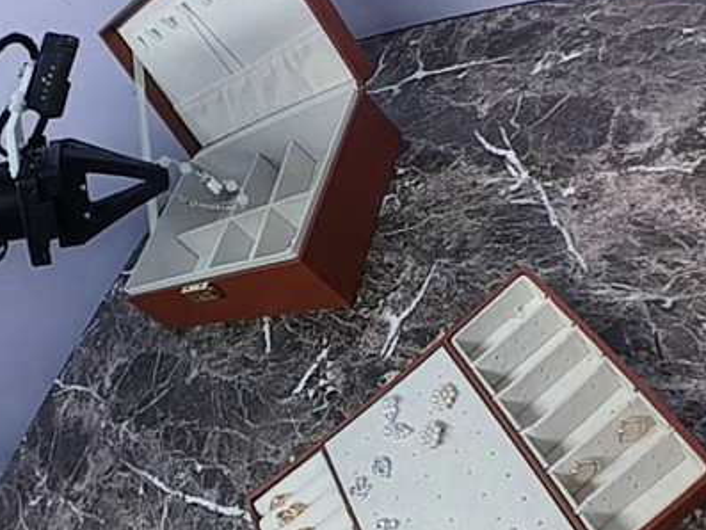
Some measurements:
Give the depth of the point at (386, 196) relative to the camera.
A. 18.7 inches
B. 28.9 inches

A

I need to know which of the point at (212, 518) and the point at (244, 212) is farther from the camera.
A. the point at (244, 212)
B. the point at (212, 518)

A

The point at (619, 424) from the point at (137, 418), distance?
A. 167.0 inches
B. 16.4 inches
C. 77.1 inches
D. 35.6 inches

B

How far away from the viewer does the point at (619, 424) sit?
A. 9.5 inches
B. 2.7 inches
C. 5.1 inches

A

